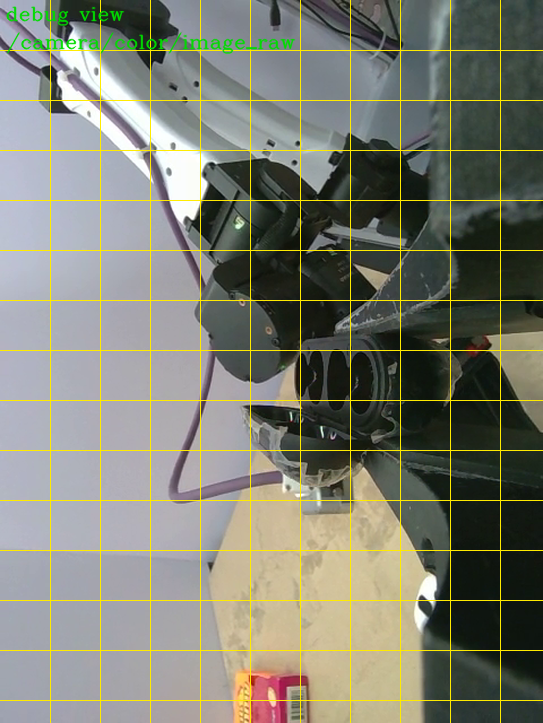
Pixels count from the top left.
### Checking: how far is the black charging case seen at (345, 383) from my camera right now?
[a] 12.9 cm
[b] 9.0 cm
[a]

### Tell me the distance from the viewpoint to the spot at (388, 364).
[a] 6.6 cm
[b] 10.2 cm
[b]

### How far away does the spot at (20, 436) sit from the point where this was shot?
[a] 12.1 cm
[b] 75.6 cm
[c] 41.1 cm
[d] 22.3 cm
[b]

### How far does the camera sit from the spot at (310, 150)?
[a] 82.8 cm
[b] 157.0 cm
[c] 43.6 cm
[c]

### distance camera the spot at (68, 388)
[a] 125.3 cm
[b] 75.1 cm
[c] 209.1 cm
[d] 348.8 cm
[b]

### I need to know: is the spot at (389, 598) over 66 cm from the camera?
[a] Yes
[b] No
[b]

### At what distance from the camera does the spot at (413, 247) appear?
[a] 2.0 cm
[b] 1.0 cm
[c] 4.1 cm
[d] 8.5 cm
[d]

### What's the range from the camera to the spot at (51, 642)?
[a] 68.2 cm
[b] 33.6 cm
[a]

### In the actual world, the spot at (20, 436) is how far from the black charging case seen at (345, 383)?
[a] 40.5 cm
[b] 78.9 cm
[b]

